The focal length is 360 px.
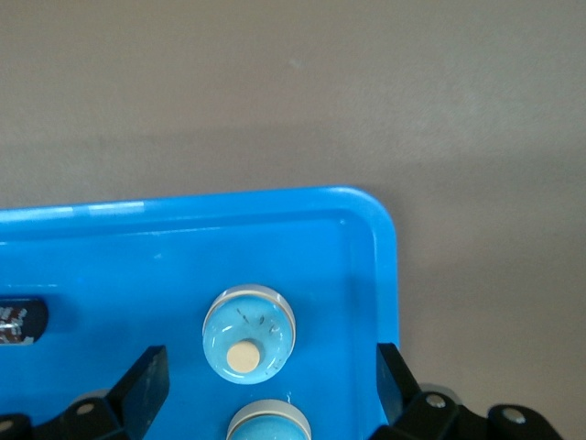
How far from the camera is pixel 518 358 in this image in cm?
26.6

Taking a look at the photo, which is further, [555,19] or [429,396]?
[555,19]

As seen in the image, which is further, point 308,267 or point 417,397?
point 308,267

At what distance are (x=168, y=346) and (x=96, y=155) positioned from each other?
0.143 metres

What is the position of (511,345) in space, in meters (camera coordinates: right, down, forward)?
(0.163, 0.093, 0.265)

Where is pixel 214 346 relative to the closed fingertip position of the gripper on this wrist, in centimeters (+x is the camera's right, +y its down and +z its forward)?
(-4.0, 1.9, 5.8)

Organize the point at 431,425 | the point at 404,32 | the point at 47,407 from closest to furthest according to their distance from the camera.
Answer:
the point at 431,425 < the point at 404,32 < the point at 47,407

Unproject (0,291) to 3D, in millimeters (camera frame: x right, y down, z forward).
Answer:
(-207, 49, 246)

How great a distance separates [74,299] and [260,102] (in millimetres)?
190

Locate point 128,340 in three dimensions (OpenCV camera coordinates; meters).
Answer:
(-0.120, 0.086, 0.255)

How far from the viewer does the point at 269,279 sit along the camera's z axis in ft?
0.824

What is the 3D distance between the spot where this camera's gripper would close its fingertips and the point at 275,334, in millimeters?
62

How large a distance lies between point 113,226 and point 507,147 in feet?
0.873

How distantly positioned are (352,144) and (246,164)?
0.242 ft

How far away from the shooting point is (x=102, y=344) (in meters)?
0.254

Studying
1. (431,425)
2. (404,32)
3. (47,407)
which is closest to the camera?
(431,425)

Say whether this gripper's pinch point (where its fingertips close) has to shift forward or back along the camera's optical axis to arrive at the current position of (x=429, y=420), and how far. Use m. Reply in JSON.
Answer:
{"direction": "back", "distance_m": 0.068}

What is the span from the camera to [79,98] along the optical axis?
23.4cm

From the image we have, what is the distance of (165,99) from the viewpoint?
0.773ft

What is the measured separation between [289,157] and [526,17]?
182mm

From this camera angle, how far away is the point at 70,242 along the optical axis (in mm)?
243

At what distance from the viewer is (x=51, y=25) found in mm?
228

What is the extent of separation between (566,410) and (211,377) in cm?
27.4

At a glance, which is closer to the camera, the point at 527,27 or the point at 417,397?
the point at 417,397

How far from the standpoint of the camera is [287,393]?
0.866 feet

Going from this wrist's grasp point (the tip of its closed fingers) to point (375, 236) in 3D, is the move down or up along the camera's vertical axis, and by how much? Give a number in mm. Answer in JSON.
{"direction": "up", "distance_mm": 51}

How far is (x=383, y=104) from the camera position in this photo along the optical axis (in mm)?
239
